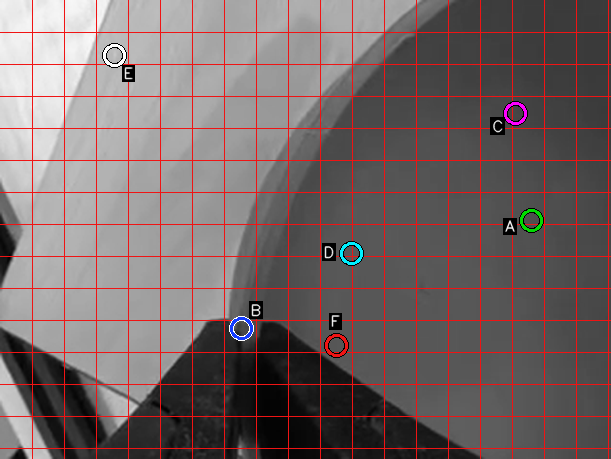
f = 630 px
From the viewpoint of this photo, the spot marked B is 96 mm away.
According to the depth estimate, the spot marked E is 186 mm from the camera.
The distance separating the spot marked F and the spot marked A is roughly 49 mm.
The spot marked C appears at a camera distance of 132 mm.
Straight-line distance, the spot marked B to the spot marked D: 38 mm.
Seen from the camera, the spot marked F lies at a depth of 130 mm.
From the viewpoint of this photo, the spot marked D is 128 mm away.
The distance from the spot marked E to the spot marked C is 117 mm.
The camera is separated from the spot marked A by 142 mm.
